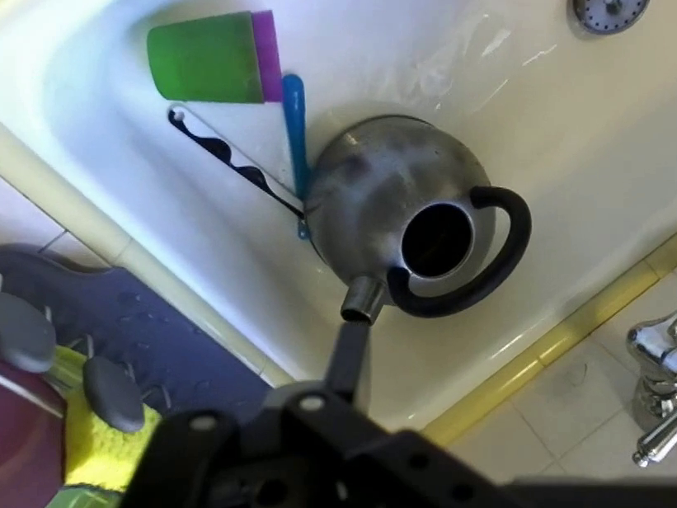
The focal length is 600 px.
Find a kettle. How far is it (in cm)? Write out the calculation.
Location: (402, 199)
Edge pixels: (319, 254), (490, 183)
Size in pixels = √((490 - 319)² + (254 - 183)²) = 185 px
Physical size ≈ 18.2 cm
Depth = focal length × physical size / size in pixels = 600 × 18.2 / 185 = 59.0 cm
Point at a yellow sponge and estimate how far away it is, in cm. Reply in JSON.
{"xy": [102, 450], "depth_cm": 30.4}
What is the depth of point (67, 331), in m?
0.39
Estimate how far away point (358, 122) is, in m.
0.62
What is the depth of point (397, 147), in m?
0.58
